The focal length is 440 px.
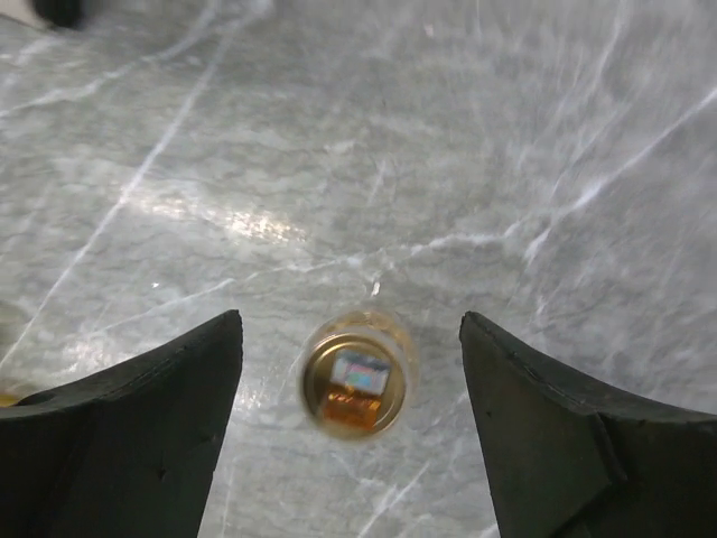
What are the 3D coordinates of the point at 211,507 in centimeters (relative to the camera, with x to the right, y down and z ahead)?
(-8.8, 13.6, 24.7)

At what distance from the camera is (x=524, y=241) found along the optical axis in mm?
245

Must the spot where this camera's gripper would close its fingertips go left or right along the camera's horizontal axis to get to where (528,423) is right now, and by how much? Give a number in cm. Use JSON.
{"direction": "right", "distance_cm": 3.7}

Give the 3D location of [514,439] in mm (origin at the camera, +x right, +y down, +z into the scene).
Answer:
(32, 38, 96)

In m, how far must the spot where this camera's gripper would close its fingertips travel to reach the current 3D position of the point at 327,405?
0.030

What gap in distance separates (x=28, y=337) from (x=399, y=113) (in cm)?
25.7

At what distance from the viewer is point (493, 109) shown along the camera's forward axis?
0.250m

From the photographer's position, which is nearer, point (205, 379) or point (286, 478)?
point (205, 379)

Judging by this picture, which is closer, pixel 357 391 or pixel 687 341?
pixel 357 391

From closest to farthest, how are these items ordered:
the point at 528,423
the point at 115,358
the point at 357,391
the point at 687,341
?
the point at 528,423 < the point at 357,391 < the point at 687,341 < the point at 115,358

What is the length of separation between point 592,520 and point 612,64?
259mm

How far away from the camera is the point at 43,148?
0.267 meters

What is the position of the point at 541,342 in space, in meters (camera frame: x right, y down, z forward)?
(0.096, 0.041, 0.241)

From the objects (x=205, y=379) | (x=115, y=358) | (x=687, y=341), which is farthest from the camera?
(x=115, y=358)

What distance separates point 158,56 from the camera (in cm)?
26.5

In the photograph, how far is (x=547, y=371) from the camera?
93mm

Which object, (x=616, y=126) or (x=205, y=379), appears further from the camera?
(x=616, y=126)

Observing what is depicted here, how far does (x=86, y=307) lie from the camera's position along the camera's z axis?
259mm

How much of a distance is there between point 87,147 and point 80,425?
25.5 cm

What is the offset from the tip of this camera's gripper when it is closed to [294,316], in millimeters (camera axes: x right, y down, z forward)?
(-36, 10, 101)

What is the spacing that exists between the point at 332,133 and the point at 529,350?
18.7cm

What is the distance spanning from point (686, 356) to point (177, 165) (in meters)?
0.306

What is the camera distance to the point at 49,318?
0.854 feet

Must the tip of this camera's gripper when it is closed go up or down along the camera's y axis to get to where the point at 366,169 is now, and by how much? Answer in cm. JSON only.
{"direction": "up", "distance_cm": 7.4}

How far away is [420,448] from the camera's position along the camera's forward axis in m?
0.242

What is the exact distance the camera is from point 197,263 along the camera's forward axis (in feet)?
0.841

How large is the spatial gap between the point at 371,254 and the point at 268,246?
0.196 feet
